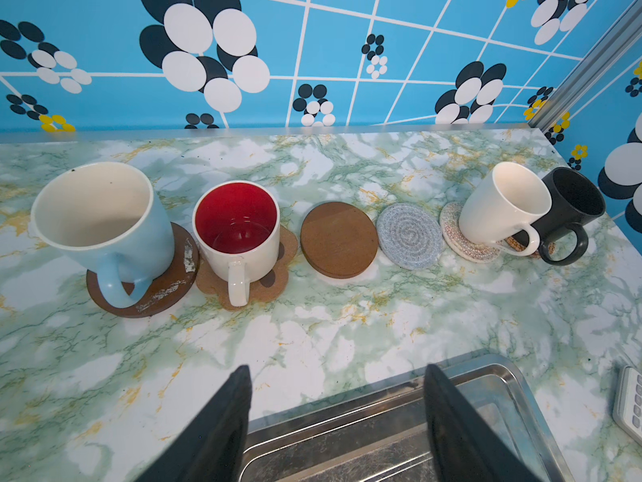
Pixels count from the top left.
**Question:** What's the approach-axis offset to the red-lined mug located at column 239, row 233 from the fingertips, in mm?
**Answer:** 244 mm.

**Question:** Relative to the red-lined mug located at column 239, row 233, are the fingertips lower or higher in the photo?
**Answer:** Lower.

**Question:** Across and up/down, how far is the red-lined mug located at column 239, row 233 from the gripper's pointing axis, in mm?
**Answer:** Left by 119 mm and down by 77 mm.

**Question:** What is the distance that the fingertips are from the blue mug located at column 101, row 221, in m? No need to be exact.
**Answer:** 0.30 m.

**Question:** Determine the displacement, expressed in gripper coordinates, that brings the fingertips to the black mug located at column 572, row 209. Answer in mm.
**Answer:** Right by 320 mm, down by 56 mm and forward by 267 mm.

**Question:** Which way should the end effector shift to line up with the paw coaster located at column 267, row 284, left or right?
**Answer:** Left.

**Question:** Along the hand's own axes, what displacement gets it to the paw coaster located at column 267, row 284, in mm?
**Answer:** Left by 79 mm, down by 122 mm and forward by 205 mm.

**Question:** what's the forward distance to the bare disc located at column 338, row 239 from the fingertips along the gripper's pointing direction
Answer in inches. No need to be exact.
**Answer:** 10 in.

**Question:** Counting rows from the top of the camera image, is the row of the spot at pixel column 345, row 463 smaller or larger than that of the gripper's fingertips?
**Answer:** Larger.

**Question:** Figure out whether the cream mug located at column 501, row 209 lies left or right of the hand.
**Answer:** Right.

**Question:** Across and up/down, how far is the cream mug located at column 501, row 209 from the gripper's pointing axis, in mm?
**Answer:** Right by 212 mm and down by 48 mm.

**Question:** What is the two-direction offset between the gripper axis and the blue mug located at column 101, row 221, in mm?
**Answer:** Left by 235 mm and down by 31 mm.

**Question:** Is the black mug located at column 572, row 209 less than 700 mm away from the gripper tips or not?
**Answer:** Yep.

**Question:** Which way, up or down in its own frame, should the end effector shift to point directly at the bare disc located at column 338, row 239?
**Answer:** Down.

